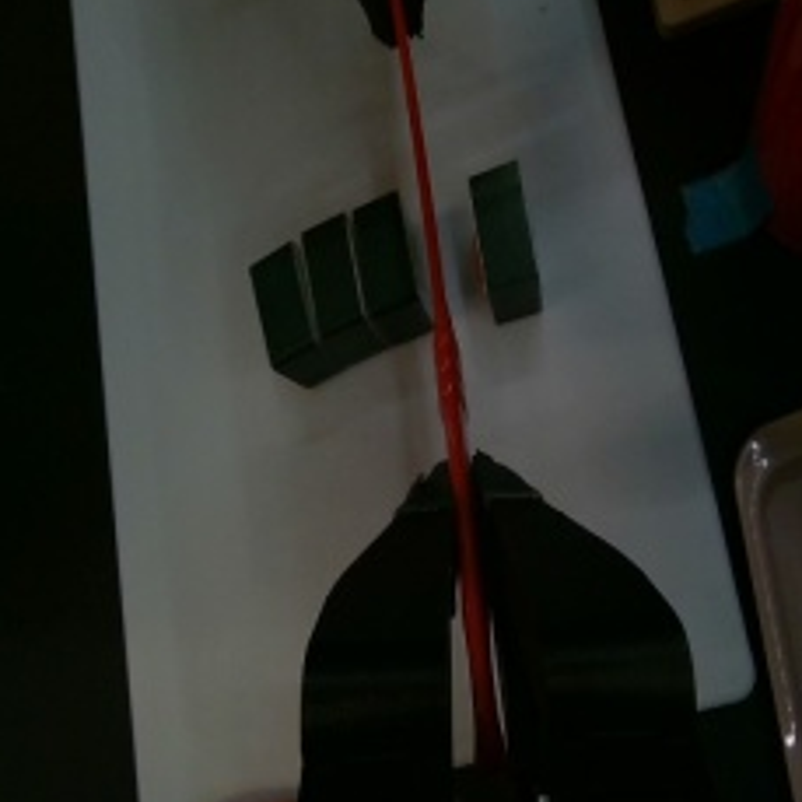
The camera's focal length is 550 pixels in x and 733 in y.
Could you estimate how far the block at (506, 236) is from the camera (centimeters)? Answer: Maybe 21.0 cm.
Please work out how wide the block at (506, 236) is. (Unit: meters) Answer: Best guess: 0.018 m.
